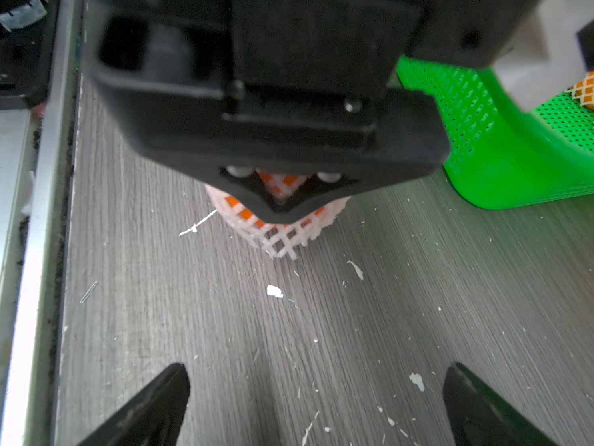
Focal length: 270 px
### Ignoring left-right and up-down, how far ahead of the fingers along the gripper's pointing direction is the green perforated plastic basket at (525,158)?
About 10.6 centimeters along the axis.

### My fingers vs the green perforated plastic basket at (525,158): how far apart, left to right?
12.7 centimeters right or so.

